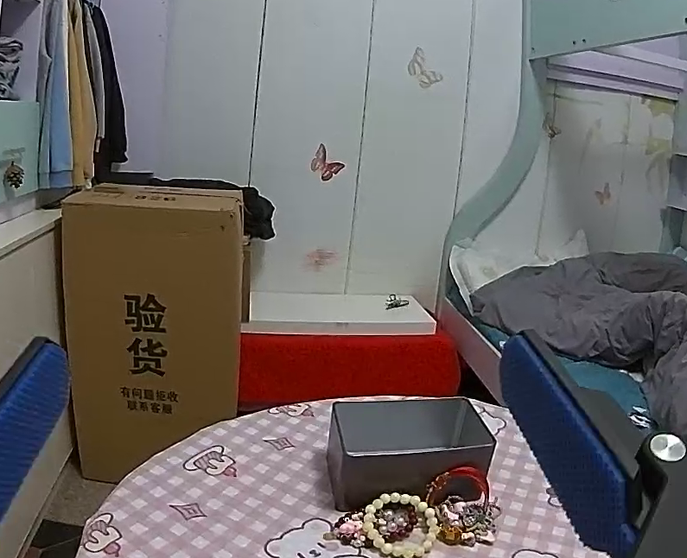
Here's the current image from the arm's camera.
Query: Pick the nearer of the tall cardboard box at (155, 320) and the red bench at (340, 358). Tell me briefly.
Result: That would be the tall cardboard box.
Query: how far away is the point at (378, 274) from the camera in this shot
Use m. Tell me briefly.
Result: 2.06m.
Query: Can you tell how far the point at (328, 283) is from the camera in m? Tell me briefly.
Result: It's about 2.05m away.
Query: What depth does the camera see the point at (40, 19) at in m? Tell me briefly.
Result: I'd estimate 1.10m.
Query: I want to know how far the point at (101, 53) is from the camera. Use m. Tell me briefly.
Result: Approximately 1.41m.
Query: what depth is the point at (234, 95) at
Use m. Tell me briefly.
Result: 1.79m or so.
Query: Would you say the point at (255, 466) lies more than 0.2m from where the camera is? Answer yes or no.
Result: Yes.
